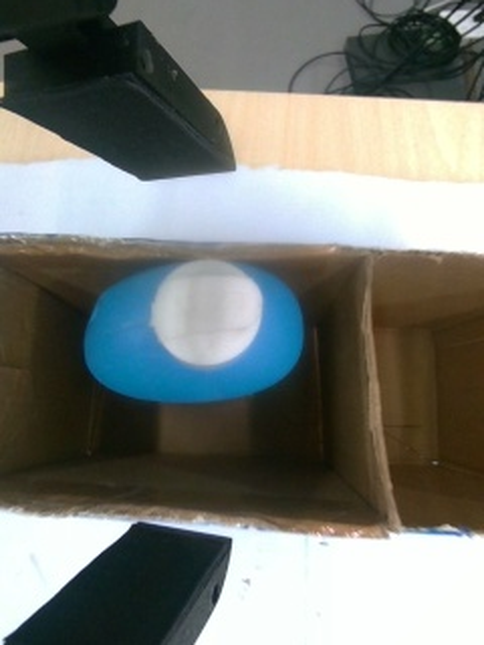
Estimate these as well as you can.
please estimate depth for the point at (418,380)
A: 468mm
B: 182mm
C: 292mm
C

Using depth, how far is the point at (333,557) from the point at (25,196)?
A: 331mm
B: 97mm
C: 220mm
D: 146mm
A

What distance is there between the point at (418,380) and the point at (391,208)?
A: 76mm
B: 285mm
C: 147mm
C

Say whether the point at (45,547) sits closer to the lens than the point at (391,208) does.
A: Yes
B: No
A

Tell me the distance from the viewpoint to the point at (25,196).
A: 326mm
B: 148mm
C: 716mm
A

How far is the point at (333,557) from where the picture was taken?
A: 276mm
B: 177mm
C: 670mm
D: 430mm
A

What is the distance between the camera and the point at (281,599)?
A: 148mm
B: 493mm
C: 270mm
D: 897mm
C

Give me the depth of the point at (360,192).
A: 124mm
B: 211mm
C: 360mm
C

